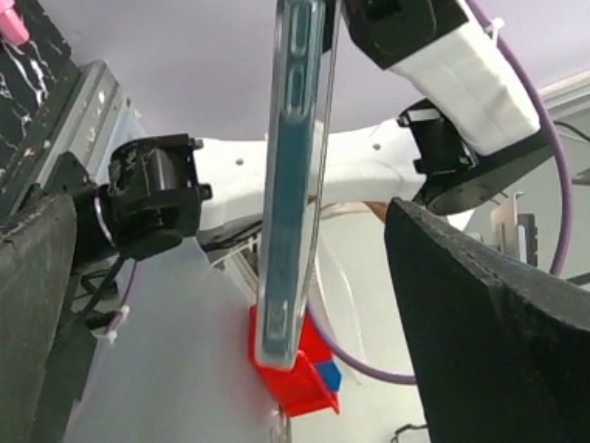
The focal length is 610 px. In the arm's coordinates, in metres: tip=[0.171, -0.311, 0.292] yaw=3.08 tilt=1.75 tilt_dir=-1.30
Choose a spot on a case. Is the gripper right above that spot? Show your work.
Case: at (298, 73)
Spot straight below the gripper: (228, 212)
Offset right in the picture: about -0.022 m, ignoring height (the point only appears right of the landing spot because of the viewpoint)
Offset up in the picture: about 0.006 m
Picture right, in the arm's axes = (cos(yaw), sin(yaw)) = (cos(3.08), sin(3.08)) = (-0.998, 0.062)
Picture up, in the arm's axes = (-sin(yaw), cos(yaw)) = (-0.062, -0.998)
Move = offset right * picture right + offset up * picture up = -0.022 * (-0.998, 0.062) + 0.006 * (-0.062, -0.998) = (0.022, -0.007) m
New position = tip + move = (0.171, -0.311) + (0.022, -0.007) = (0.193, -0.318) m
Length of the move = sqrt(0.022^2 + (-0.007)^2) = 0.023 m
Lined up (within 0.02 m)? 0.023 >= 0.02, so no
